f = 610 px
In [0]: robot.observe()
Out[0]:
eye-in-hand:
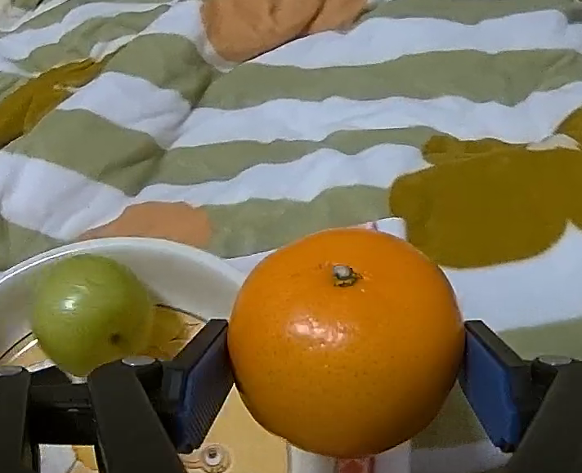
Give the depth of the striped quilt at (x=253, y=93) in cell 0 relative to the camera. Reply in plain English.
Close to 69.6 centimetres.
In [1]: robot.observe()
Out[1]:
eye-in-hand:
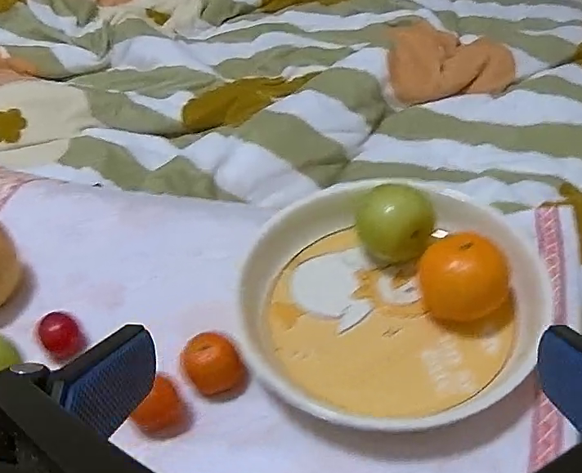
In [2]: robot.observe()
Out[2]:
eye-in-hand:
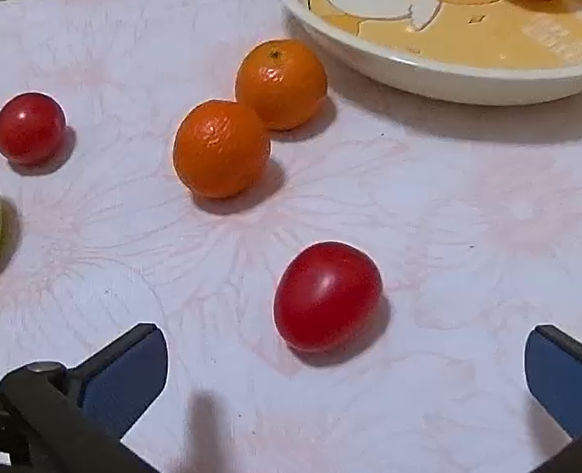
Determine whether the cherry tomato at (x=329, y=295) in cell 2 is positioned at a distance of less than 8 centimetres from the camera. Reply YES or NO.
NO.
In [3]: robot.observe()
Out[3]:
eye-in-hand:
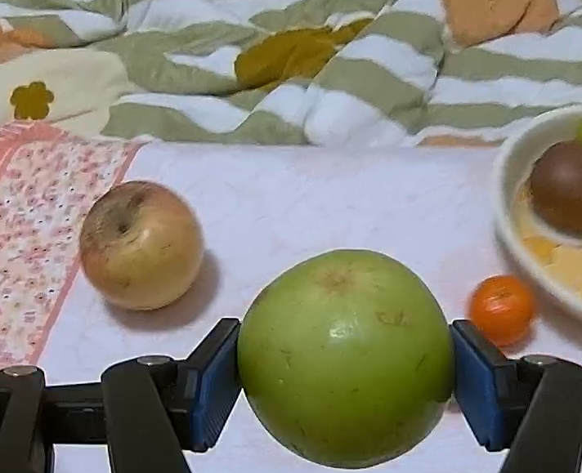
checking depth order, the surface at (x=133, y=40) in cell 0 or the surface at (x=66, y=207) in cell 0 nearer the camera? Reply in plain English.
The surface at (x=66, y=207) in cell 0 is closest.
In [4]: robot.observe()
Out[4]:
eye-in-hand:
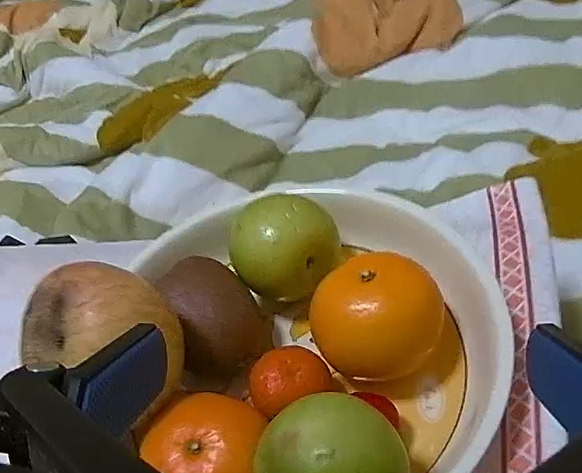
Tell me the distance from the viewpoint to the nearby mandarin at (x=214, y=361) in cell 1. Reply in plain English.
It's about 34.9 centimetres away.
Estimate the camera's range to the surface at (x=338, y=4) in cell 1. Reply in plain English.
I'd estimate 114.3 centimetres.
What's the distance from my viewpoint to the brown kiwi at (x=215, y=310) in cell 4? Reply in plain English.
27.6 centimetres.
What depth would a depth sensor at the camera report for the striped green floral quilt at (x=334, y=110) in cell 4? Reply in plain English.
Roughly 75.8 centimetres from the viewpoint.
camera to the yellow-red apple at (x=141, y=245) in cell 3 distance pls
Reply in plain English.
Depth: 31.2 centimetres.
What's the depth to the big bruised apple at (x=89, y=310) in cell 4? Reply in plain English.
Roughly 22.0 centimetres.
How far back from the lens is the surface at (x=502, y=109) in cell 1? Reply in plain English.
Its depth is about 86.8 centimetres.
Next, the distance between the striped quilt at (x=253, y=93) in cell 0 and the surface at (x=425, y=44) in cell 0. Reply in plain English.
Somewhere around 20.9 centimetres.
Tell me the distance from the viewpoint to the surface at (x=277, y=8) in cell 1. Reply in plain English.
Estimated at 118.5 centimetres.
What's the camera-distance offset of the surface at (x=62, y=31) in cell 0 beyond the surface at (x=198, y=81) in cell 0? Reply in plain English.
12.9 centimetres more distance.
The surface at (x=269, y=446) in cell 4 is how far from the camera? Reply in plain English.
Estimated at 20.2 centimetres.
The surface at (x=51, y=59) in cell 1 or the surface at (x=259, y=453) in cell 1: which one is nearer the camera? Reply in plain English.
Closer: the surface at (x=259, y=453) in cell 1
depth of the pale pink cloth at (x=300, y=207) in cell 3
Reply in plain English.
Maybe 39.7 centimetres.
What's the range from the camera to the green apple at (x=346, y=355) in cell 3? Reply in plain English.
It's about 11.3 centimetres away.
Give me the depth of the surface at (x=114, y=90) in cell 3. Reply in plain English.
81.7 centimetres.
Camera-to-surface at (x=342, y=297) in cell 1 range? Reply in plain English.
Roughly 40.4 centimetres from the viewpoint.
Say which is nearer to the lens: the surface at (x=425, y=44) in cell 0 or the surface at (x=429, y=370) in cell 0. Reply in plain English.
I'd say the surface at (x=429, y=370) in cell 0.
